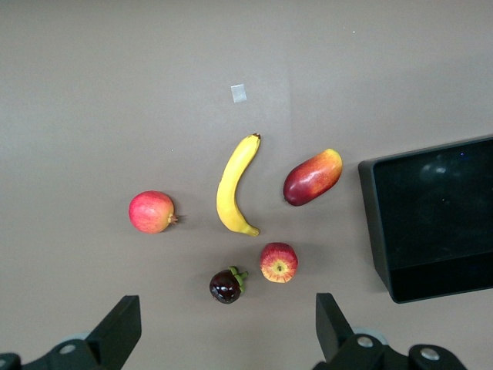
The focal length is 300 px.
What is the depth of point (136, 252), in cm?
59.1
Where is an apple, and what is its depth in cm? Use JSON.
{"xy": [277, 263], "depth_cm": 51.6}
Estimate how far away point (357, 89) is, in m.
0.53
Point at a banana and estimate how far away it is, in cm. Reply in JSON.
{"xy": [227, 187], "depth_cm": 53.5}
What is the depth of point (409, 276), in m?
0.53
